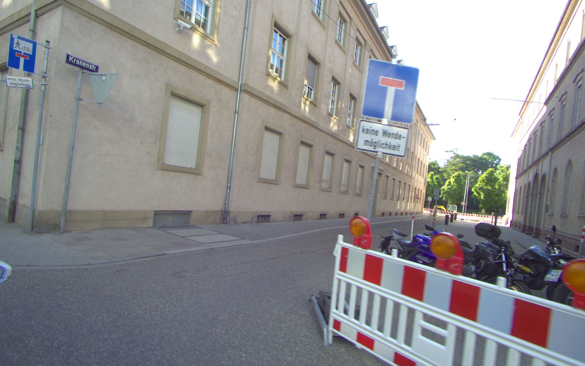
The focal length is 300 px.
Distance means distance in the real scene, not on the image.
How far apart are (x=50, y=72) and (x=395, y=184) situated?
100ft

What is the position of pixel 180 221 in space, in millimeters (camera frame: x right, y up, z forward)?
(-3633, -932, 9626)

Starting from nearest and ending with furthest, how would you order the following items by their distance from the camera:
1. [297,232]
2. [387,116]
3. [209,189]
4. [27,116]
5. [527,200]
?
1. [387,116]
2. [27,116]
3. [209,189]
4. [297,232]
5. [527,200]

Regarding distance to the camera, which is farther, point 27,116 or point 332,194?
point 332,194

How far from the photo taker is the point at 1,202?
7517 millimetres

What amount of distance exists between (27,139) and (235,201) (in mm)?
5972

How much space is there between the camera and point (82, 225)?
7.06 meters

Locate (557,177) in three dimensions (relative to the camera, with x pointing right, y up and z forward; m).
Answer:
(16.36, 0.85, 18.65)

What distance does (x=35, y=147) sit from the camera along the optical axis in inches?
263

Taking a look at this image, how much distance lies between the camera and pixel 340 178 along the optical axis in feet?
63.6

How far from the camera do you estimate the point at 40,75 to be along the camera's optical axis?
6366 mm

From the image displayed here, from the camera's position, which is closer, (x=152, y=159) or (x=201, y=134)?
(x=152, y=159)

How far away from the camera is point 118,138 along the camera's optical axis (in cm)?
765

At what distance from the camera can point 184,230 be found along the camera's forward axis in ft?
29.2

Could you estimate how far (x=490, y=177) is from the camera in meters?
69.4

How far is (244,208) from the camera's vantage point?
457 inches

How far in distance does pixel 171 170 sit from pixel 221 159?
2.10 meters

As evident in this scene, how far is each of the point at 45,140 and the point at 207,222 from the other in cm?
501

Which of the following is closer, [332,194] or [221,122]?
[221,122]

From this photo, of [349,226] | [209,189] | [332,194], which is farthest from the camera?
[332,194]

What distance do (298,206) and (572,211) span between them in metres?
13.2

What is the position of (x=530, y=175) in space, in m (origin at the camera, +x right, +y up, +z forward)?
(21.34, 1.38, 27.07)

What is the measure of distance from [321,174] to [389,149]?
13.8 meters
